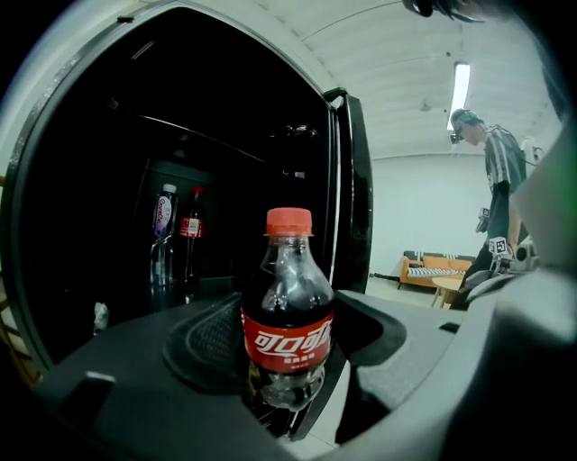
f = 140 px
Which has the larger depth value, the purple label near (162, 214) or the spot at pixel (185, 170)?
The spot at pixel (185, 170), by depth.
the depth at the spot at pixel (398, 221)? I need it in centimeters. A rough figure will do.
243 cm or so.
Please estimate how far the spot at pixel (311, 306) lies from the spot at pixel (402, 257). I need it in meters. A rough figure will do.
Roughly 3.35 m.
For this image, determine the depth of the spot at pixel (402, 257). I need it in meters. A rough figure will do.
The depth is 2.31 m.
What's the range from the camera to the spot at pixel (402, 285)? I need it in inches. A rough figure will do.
Maybe 79 in.
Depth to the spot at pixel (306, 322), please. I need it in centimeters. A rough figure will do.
Estimated at 6 cm.
